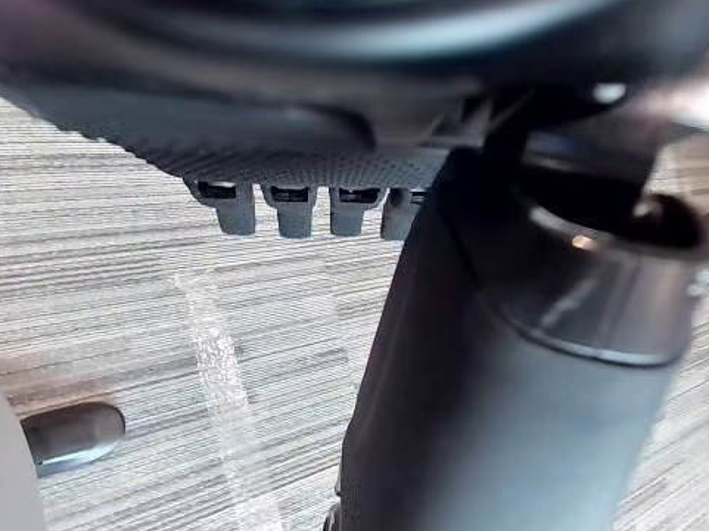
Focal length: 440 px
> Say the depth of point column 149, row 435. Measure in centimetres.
49.7
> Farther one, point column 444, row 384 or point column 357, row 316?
point column 357, row 316
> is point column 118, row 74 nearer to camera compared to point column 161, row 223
yes
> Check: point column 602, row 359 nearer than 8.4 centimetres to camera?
yes
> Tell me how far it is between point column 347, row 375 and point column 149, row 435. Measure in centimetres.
27.1
